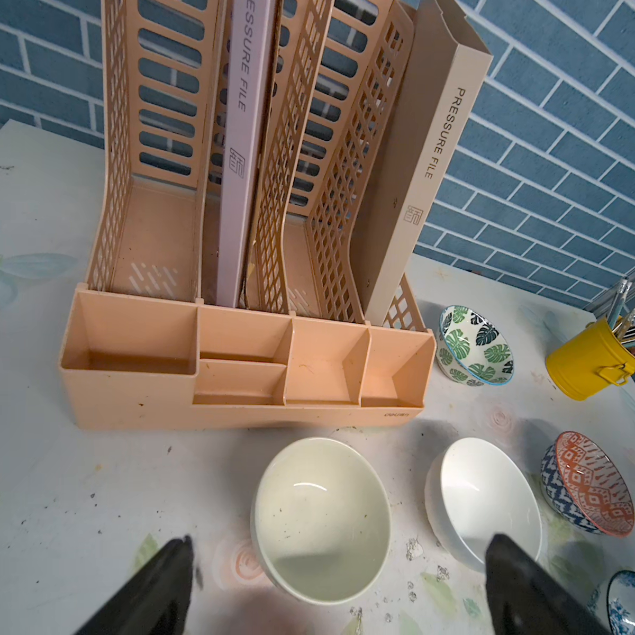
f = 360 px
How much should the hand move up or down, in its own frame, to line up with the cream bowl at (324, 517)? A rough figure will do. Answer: Shift 20 cm down.
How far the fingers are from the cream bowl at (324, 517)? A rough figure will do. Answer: Estimated at 25 cm.
